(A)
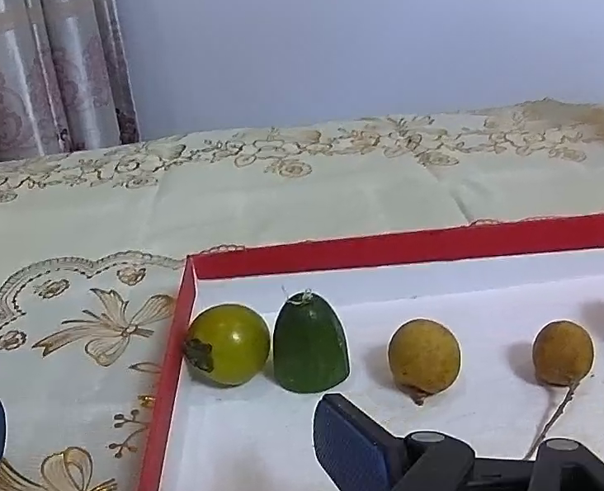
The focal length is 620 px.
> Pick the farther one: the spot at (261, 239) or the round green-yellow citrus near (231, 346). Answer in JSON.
{"answer": "spot at (261, 239)"}
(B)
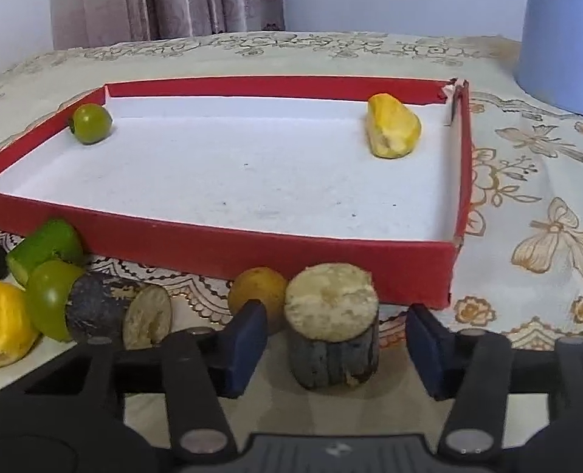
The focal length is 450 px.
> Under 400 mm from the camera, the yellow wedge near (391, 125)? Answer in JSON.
{"answer": true}
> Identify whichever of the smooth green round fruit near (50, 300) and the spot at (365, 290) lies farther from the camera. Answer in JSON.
{"answer": "smooth green round fruit near (50, 300)"}
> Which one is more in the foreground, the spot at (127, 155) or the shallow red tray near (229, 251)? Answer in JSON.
{"answer": "shallow red tray near (229, 251)"}
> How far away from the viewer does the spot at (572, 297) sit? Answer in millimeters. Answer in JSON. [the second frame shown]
{"answer_mm": 175}
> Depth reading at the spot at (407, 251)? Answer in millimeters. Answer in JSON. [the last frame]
{"answer_mm": 167}
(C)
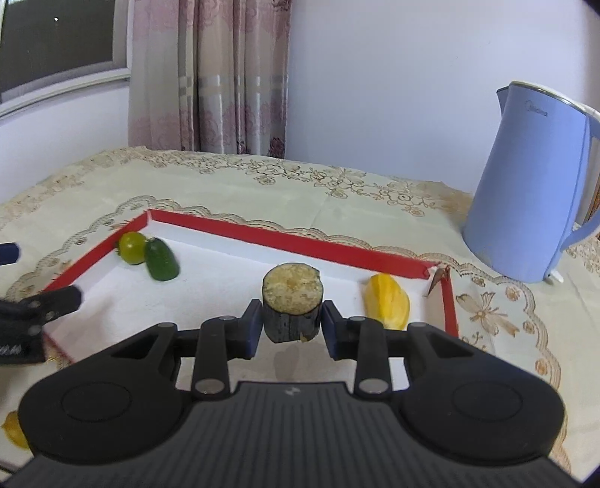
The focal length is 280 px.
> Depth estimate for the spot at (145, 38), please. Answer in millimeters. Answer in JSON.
{"answer_mm": 644}
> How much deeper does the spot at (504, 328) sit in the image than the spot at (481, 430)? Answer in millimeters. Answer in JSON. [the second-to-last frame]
{"answer_mm": 113}
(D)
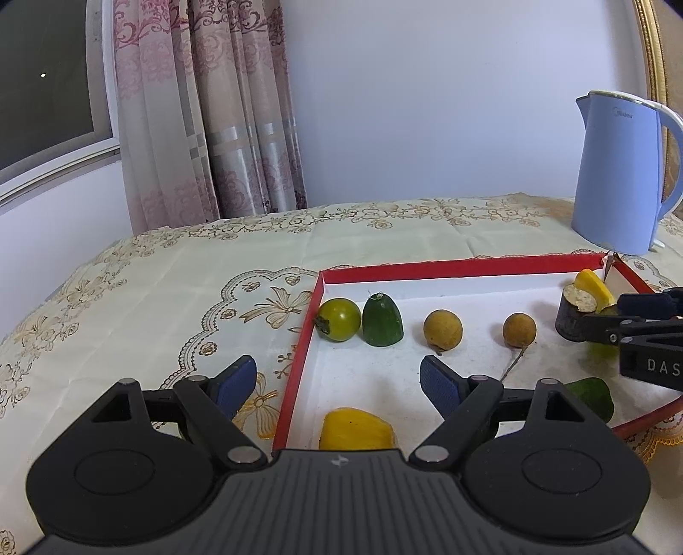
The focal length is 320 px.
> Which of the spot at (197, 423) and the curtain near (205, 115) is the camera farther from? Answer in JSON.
{"answer": "curtain near (205, 115)"}
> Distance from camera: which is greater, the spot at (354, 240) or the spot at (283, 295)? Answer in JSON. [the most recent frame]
{"answer": "spot at (354, 240)"}
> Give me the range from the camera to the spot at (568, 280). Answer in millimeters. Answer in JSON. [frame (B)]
{"answer_mm": 183}
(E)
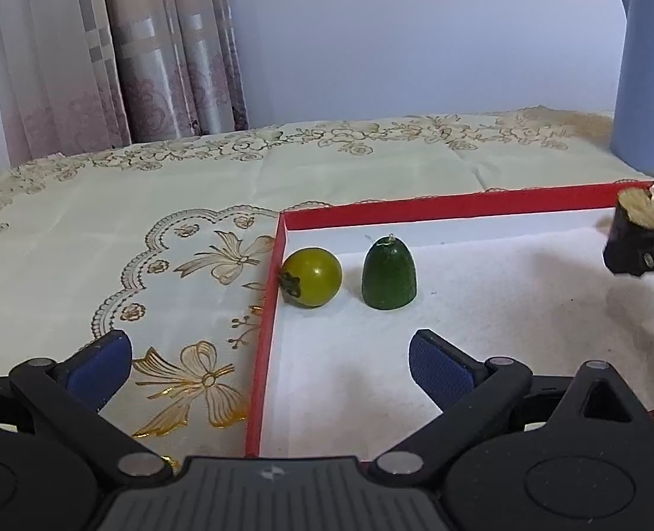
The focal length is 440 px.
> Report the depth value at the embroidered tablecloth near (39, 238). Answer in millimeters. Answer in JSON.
{"answer_mm": 363}
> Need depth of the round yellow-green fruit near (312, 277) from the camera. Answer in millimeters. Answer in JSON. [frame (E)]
{"answer_mm": 247}
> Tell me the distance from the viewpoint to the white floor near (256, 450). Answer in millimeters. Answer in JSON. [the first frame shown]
{"answer_mm": 225}
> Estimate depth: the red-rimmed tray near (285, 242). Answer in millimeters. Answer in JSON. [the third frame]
{"answer_mm": 264}
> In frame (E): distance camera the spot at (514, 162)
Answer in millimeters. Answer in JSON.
{"answer_mm": 429}
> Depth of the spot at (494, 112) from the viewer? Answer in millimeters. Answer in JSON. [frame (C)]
{"answer_mm": 720}
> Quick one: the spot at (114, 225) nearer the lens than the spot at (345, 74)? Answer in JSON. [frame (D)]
{"answer": true}
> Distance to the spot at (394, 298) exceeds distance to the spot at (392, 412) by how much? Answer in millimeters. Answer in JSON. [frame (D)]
{"answer_mm": 102}
